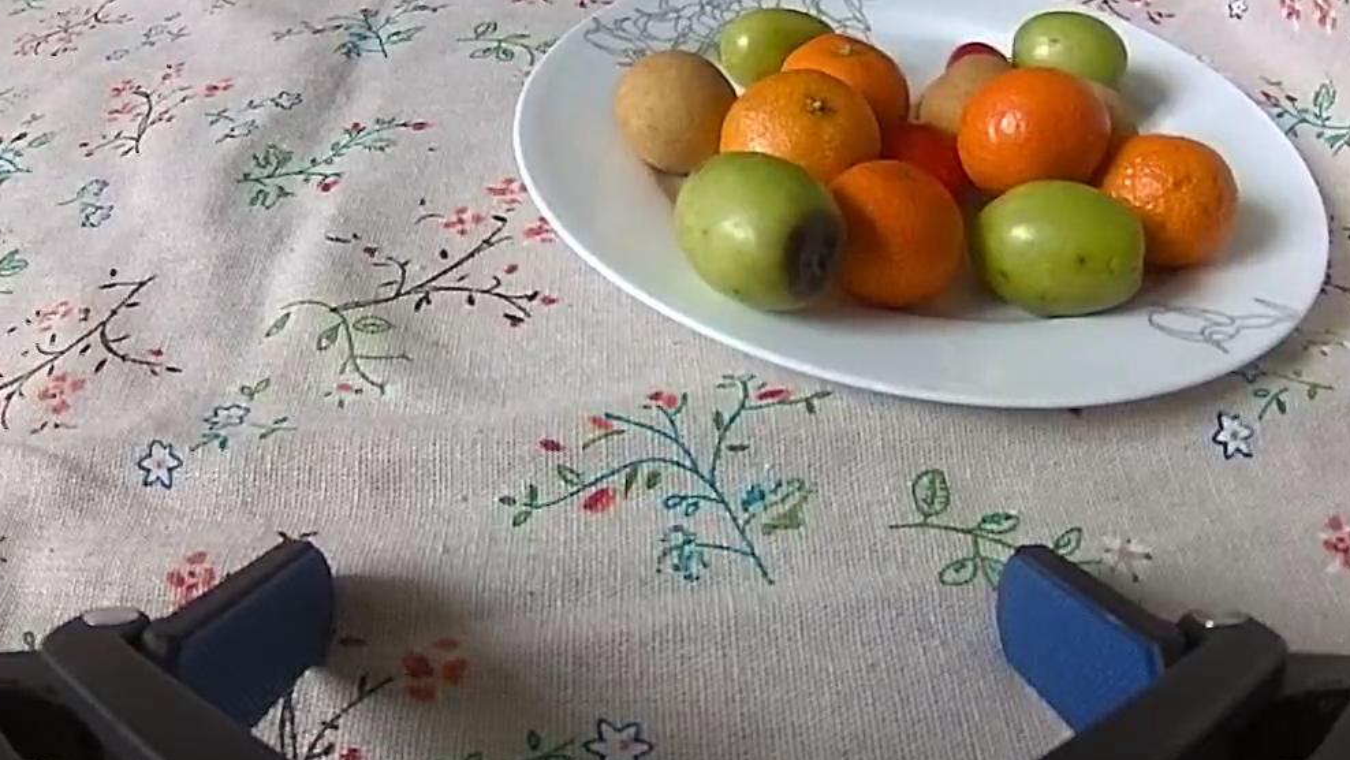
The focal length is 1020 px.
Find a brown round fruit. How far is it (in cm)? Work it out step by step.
Position in the image: (674, 97)
Endpoints: (651, 167), (690, 53)
Size in pixels = √((690 - 651)² + (167 - 53)²) = 120 px
Real size ≈ 2.8 cm
Depth = focal length × real size / size in pixels = 1020 × 2.8 / 120 = 23.8 cm
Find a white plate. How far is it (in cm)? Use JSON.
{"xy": [1197, 326], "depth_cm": 18.6}
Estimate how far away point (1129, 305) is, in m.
0.196
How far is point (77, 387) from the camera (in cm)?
19.2
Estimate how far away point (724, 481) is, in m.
0.173
